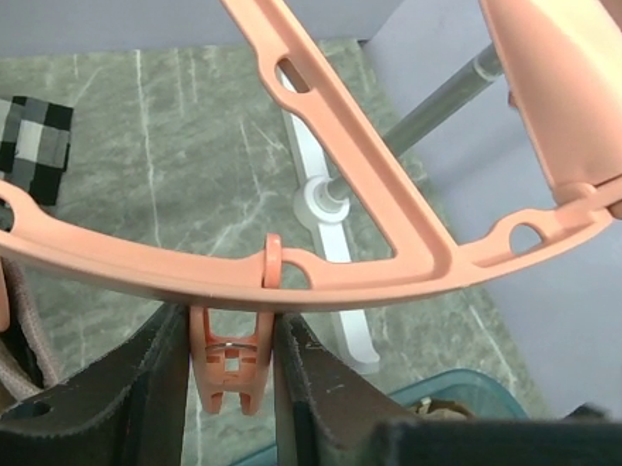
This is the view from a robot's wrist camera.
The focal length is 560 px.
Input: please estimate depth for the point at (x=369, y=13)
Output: 74.9 cm, roughly.
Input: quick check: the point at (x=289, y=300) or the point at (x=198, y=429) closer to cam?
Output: That would be the point at (x=289, y=300).
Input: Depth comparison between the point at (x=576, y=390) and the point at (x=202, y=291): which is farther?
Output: It would be the point at (x=576, y=390).
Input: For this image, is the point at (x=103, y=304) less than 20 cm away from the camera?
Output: No
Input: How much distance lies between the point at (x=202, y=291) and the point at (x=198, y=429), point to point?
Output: About 39.1 cm.
